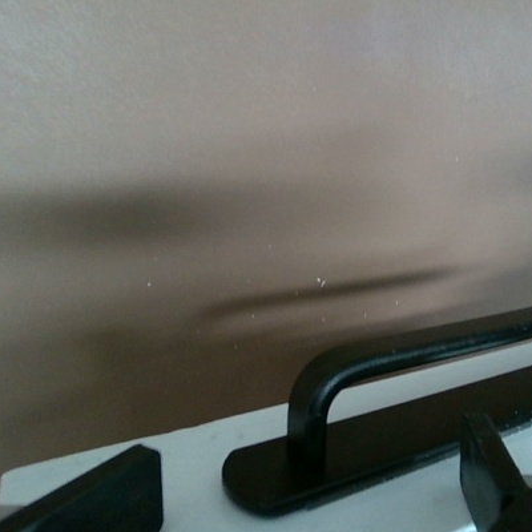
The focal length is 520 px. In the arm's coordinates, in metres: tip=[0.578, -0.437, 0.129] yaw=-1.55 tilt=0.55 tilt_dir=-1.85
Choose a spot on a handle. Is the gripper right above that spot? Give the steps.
Handle: pixel (343, 366)
Spot straight below the gripper: (310, 423)
Error right in the picture: about 0.010 m
Error up in the picture: about 0.019 m
Picture right, in the arm's axes = (cos(yaw), sin(yaw)) = (cos(-1.55), sin(-1.55)) = (0.021, -1.000)
Picture up, in the arm's axes = (-sin(yaw), cos(yaw)) = (1.000, 0.021)
Move = error right * picture right + error up * picture up = 0.010 * (0.021, -1.000) + 0.019 * (1.000, 0.021) = (0.019, -0.010) m
New position = tip + move = (0.578, -0.437) + (0.019, -0.010) = (0.597, -0.447) m
Distance to move = sqrt(0.019^2 + (-0.010)^2) = 0.021 m
Lined up (within 0.02 m)? 0.021 >= 0.02, so no
